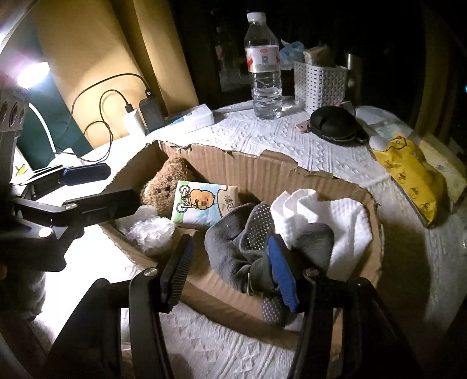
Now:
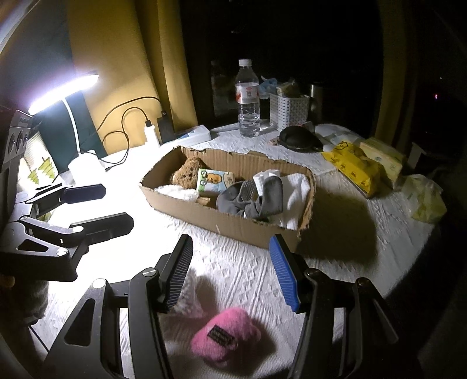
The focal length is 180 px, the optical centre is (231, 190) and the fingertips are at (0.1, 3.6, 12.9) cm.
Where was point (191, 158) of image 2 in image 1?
[171, 159]
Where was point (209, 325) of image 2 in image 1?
out of view
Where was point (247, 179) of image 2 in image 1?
[259, 199]
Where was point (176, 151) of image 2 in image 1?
[152, 148]
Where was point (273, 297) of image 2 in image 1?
out of view
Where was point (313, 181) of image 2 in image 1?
[377, 220]
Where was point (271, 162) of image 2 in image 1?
[303, 175]
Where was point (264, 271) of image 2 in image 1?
[269, 360]
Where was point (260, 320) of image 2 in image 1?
out of view
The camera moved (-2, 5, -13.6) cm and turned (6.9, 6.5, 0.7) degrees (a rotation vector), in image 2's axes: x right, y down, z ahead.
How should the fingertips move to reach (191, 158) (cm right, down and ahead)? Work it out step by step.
Same point in image 1: (171, 159)
Lens distortion: small
With the camera's turn undone = (171, 159) rotated by (-6.9, -6.5, -0.7) degrees = (148, 181)
Disparity in x = 148 - 191 = -43 px
Pixels from centre = 148 - 231 = -83 px
Depth = (focal length * move right - pixels from centre * move ahead) / disparity = (180 * (-2) - (-83) * (-13.6)) / (-43) = (-360 - 1128.8) / (-43) = -1488.8 / (-43) = 34.6 cm
Right of the camera ~ -8.0 cm
Down from the camera ~ -6.4 cm
Offset = (right, down, depth) - fingertips = (-8.0, -6.4, 34.6) - (0.1, 3.6, 12.9) = (-8.1, -10.0, 21.7) cm
Is that point where the fingertips would close? no
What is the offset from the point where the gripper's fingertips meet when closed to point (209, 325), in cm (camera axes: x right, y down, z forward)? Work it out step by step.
Same point in image 1: out of view, so can't triangulate
Depth by eye ~ 15.0 cm
Right of the camera ~ -2.3 cm
Down from the camera ~ 14.2 cm
Offset = (right, down, depth) - fingertips = (-2.3, 14.2, 15.0) - (0.1, 3.6, 12.9) = (-2.4, 10.6, 2.1) cm
Is that point where the fingertips would close? no
